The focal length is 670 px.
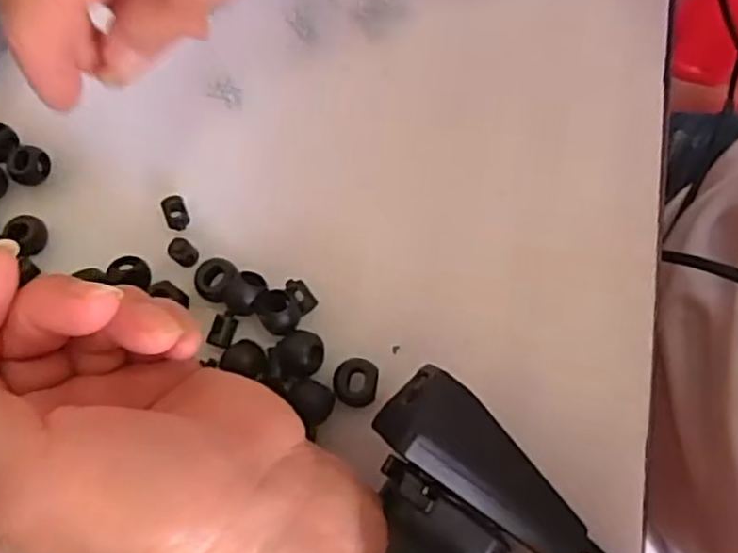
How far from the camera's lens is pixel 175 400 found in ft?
0.750

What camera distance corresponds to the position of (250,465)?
0.194 m

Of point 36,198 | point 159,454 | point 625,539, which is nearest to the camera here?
point 159,454

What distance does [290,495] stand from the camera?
19.4 cm

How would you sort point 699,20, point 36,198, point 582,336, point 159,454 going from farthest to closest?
point 699,20
point 36,198
point 582,336
point 159,454

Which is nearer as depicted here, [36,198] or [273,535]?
[273,535]

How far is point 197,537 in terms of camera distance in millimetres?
179

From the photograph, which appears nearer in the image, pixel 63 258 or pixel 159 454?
pixel 159 454

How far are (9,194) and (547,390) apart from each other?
269 mm

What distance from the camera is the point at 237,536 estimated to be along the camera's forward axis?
182mm

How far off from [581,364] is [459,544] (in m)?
0.099

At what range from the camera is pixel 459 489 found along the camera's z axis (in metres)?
0.223

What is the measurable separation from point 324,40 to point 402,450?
0.212m

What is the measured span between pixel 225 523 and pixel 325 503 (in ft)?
0.105

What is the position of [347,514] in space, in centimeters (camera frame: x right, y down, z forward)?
(-0.7, 6.9, 20.4)

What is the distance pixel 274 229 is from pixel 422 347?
8.6 cm

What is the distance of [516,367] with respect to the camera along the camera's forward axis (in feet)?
0.943

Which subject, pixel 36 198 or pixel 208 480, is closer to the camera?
pixel 208 480

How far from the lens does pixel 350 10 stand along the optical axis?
1.107 ft

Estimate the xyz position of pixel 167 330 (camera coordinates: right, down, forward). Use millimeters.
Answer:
(-63, 16, 208)

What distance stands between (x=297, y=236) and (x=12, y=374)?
0.135m

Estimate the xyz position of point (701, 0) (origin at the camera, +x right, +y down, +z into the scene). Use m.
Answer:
(0.709, -0.594, 1.444)

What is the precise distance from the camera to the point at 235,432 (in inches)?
7.95
